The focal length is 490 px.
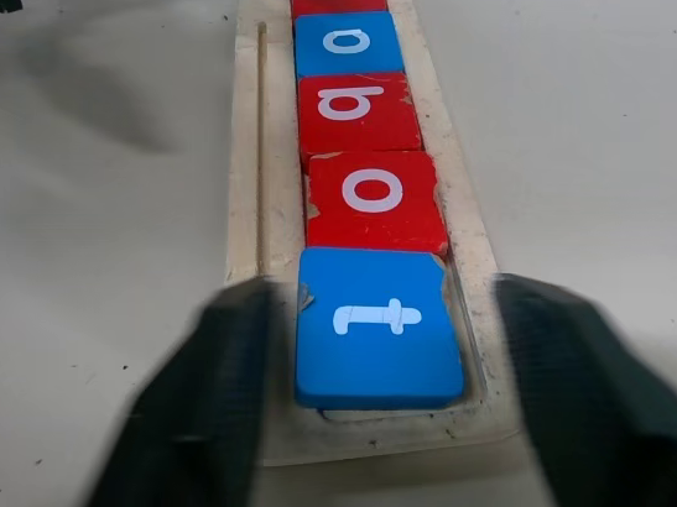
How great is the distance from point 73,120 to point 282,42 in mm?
68

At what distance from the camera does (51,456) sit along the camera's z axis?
92 millimetres

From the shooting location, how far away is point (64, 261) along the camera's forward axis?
11.6 centimetres

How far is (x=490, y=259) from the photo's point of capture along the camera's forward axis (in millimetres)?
110

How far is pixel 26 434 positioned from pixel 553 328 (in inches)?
3.92

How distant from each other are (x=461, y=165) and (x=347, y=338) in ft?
0.20

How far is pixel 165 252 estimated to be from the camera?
11.6cm

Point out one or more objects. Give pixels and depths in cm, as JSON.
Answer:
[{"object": "wooden tray", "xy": [251, 192], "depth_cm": 12.2}]

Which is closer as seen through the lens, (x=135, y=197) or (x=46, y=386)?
(x=46, y=386)

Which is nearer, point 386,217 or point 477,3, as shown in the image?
point 386,217

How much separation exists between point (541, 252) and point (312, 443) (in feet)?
0.22

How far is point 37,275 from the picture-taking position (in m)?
0.11

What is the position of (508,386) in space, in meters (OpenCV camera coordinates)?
(0.032, 0.025, 0.093)

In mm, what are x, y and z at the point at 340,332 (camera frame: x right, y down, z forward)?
(0, 15, 91)

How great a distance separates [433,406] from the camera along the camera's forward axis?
0.09m

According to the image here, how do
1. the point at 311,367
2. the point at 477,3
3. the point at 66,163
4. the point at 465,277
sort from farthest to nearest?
the point at 477,3
the point at 66,163
the point at 465,277
the point at 311,367

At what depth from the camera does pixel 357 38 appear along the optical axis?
0.481 ft

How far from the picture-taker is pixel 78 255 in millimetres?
117
